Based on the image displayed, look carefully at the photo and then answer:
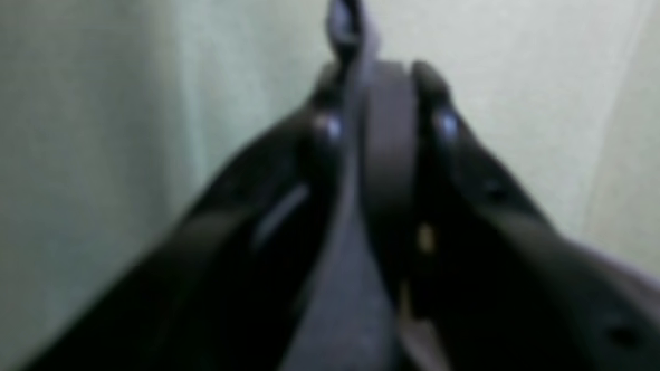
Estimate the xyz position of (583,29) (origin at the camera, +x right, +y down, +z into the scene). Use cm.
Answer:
(10.2, -6.3, 23.3)

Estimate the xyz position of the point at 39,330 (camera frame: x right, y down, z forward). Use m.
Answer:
(-0.087, 0.043, 0.193)

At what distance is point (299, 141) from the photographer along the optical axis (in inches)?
3.93

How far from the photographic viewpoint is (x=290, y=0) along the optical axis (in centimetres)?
22.7

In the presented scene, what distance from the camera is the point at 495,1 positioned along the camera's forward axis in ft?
0.77

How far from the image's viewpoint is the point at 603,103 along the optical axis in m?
0.23

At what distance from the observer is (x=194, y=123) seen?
0.696 feet

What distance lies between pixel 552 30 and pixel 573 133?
0.142 feet

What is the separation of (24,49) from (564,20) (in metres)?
0.20

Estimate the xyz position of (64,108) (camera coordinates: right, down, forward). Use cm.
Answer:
(-9.0, -2.7, 21.1)

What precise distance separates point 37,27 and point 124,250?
8.7cm

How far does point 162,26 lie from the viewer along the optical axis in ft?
0.72

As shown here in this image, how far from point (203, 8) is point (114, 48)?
1.37 inches

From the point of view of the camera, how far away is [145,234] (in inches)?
7.94

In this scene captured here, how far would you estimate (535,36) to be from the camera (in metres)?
0.23

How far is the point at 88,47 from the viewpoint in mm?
217

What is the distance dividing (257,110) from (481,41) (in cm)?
9.0
